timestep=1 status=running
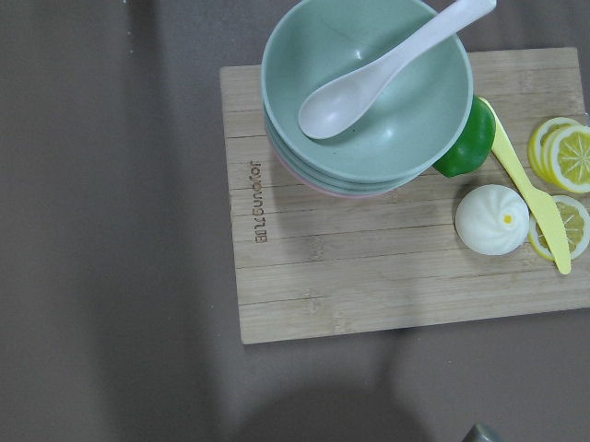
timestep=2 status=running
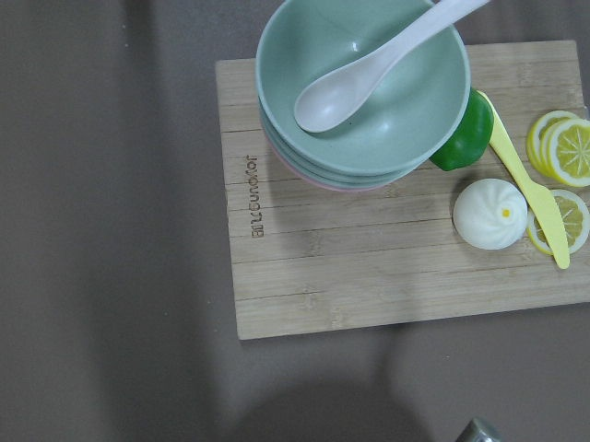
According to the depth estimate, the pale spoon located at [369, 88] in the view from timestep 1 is 301 mm from the camera.
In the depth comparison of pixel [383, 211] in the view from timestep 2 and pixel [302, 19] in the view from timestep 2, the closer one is pixel [302, 19] in the view from timestep 2.
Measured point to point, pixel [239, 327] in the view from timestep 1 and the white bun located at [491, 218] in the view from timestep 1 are 227 mm apart.
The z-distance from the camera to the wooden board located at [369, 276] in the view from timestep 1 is 367 mm.
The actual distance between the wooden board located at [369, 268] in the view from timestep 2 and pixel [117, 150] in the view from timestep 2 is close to 239 mm.
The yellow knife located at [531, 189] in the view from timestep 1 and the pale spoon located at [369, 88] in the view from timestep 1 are 182 mm apart.
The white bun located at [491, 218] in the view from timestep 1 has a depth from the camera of 343 mm.
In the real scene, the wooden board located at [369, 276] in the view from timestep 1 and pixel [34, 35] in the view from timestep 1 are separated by 361 mm, point to point.
